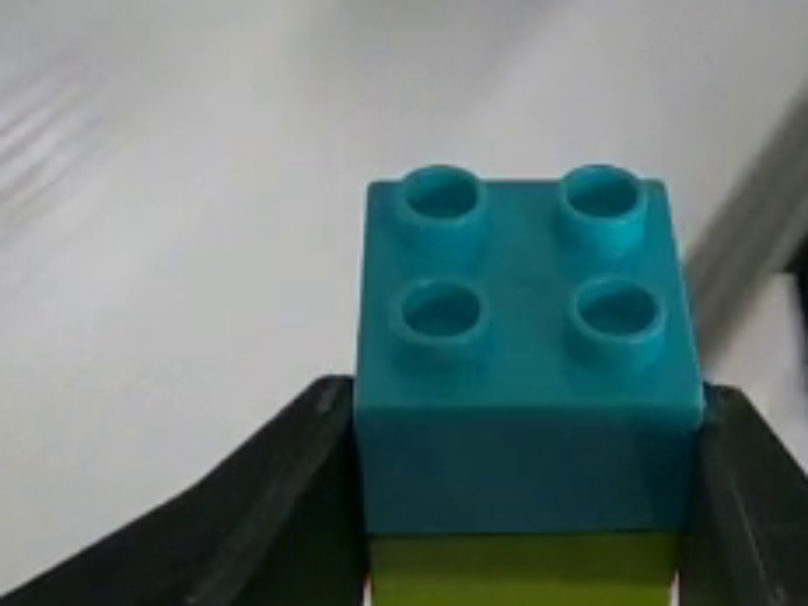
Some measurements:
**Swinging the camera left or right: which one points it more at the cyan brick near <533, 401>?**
right

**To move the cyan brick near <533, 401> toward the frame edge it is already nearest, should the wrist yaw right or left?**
left

